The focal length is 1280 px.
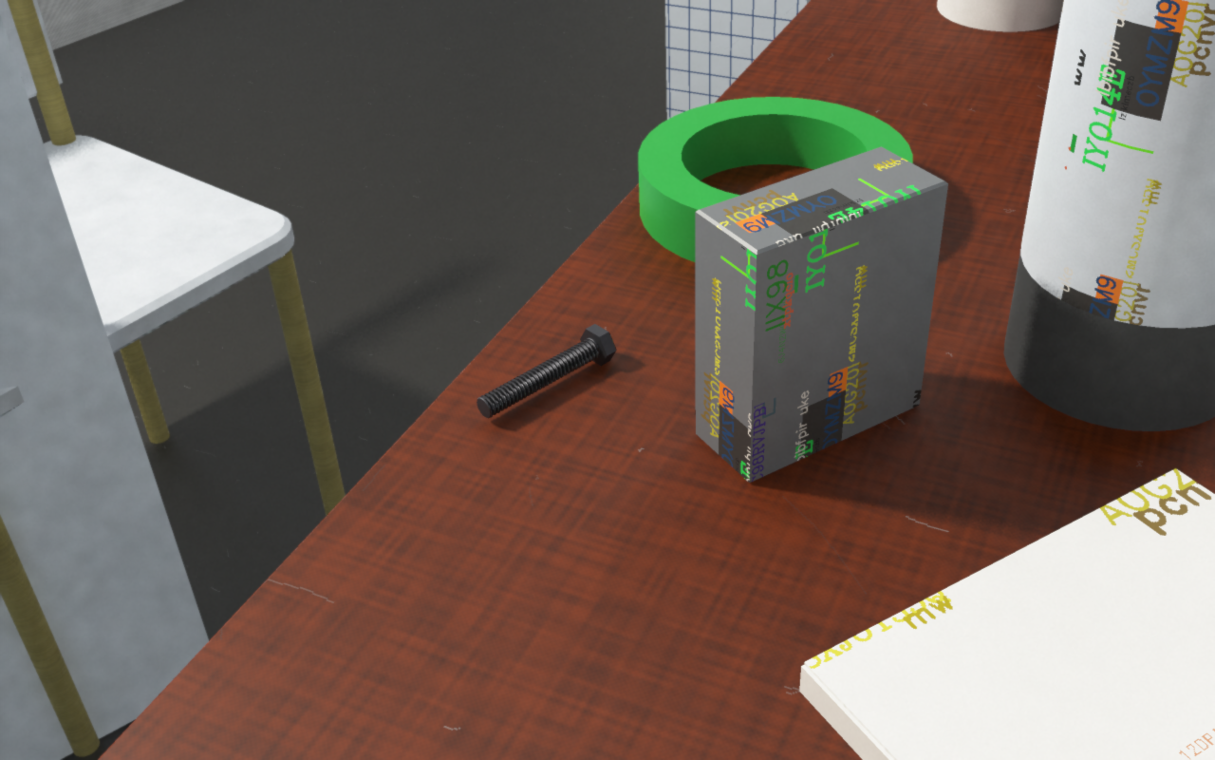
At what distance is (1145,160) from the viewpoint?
358 millimetres

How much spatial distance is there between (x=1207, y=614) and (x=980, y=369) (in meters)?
0.128

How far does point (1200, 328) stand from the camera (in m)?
0.385

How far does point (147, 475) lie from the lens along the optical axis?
1268 mm

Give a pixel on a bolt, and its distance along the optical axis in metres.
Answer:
[550,370], 0.433 metres

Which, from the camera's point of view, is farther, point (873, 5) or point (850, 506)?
point (873, 5)

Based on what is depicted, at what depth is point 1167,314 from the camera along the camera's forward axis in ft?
1.253

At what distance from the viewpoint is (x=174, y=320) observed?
6.734 feet

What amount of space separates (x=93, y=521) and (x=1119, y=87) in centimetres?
113.0

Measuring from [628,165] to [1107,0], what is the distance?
2099 millimetres

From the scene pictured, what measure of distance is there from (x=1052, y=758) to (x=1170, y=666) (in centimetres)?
4.5

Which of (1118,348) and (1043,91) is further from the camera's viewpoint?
(1043,91)

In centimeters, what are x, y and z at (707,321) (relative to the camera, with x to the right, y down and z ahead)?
(3.0, -1.8, 38.3)

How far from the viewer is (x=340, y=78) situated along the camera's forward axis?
2.815 metres

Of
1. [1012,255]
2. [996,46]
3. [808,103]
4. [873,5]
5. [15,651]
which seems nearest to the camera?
[1012,255]

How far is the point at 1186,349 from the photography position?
0.389m

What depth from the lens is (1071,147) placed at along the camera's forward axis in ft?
1.232

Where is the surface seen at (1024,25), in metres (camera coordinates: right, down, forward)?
(0.221, -0.188, 0.675)
